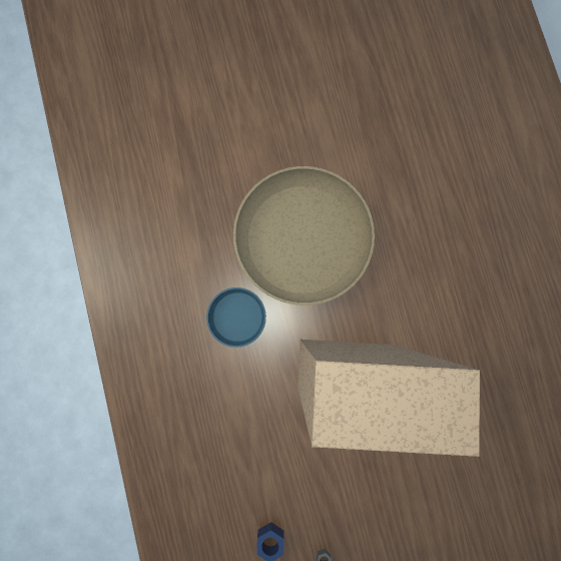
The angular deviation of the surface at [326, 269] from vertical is 90°.
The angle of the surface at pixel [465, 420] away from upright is 90°.
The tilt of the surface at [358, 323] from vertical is 90°.
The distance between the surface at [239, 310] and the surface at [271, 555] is 23.7 centimetres.
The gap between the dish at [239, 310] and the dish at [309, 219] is 0.7 centimetres.
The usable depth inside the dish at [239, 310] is 1.2 centimetres.
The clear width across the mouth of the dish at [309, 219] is 13.7 centimetres.
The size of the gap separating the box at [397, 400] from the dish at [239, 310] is 3.9 centimetres.
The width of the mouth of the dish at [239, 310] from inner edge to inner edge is 5.7 centimetres.
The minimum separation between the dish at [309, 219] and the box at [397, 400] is 3.5 centimetres.
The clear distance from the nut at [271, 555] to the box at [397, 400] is 13.5 centimetres.
